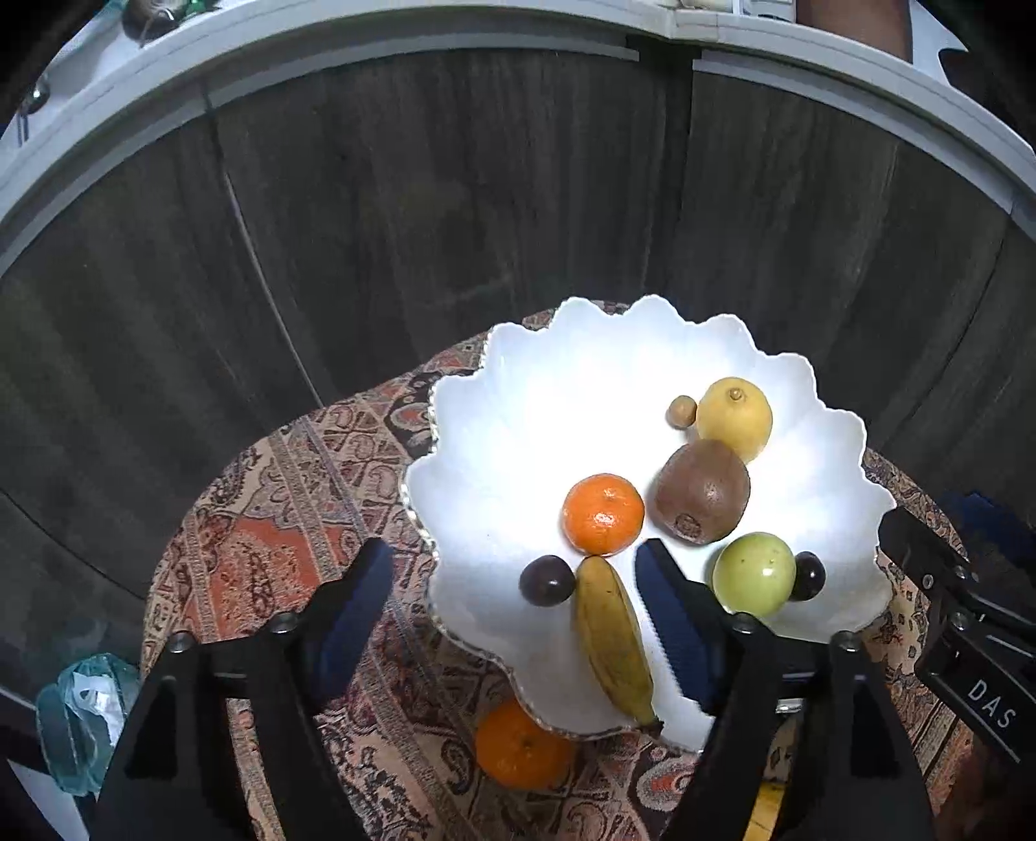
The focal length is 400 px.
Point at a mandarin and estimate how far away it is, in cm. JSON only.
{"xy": [603, 514], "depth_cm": 20.1}
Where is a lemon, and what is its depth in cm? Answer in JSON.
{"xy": [735, 418], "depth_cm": 21.2}
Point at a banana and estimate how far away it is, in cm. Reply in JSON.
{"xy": [612, 640], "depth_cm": 14.9}
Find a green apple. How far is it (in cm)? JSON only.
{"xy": [755, 573], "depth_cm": 16.4}
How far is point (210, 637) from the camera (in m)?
0.184
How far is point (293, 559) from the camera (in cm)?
22.6
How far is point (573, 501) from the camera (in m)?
0.208
